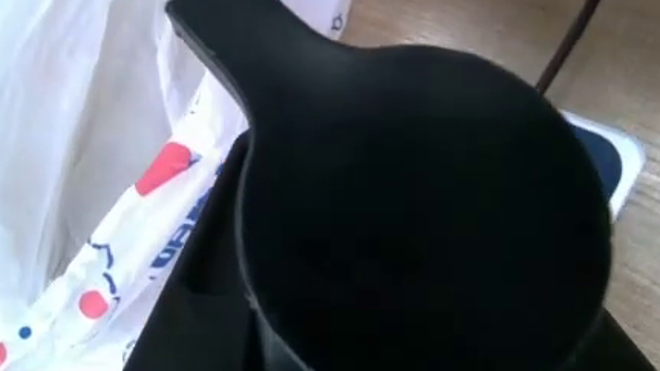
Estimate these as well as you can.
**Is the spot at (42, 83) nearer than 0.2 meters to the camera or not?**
No

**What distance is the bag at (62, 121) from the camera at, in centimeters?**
That's 32.0 centimeters.

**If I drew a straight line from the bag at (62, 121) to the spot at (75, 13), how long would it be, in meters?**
Around 0.071 meters.

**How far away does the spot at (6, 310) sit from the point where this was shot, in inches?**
It's roughly 11.8 inches from the lens.

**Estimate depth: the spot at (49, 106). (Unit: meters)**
Looks like 0.310 meters.

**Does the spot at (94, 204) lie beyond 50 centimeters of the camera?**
No

